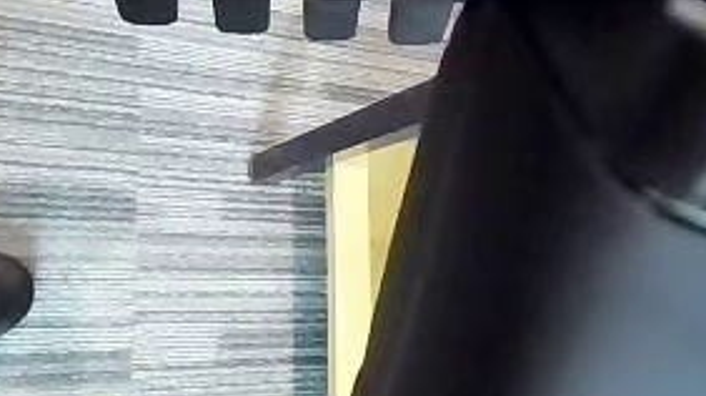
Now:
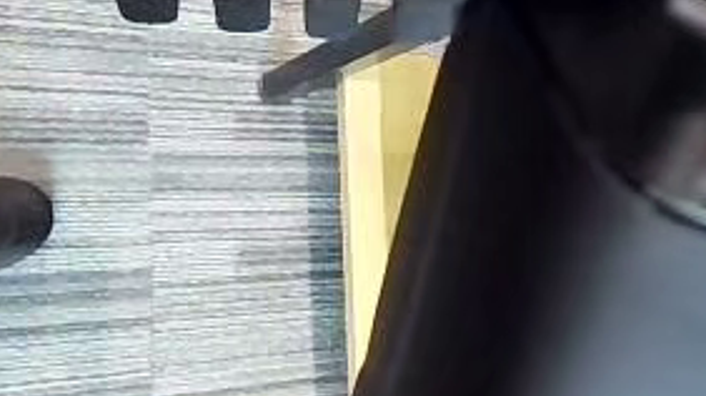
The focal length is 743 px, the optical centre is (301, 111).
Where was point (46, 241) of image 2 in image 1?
[24, 320]
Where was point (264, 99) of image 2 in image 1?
[253, 179]
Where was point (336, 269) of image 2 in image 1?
[320, 355]
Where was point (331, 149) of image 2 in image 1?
[318, 231]
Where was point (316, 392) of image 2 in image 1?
out of view
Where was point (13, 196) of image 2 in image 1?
out of view
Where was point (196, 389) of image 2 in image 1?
out of view
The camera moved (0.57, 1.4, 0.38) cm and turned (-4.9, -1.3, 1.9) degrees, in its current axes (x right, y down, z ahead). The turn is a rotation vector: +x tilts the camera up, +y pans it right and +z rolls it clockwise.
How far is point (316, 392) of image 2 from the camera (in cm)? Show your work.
Match in image 1: out of view, so can't triangulate
Estimated depth ≈ 60.9 cm
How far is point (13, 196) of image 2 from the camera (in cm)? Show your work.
Match in image 1: out of view, so can't triangulate
Estimated depth ≈ 51.1 cm
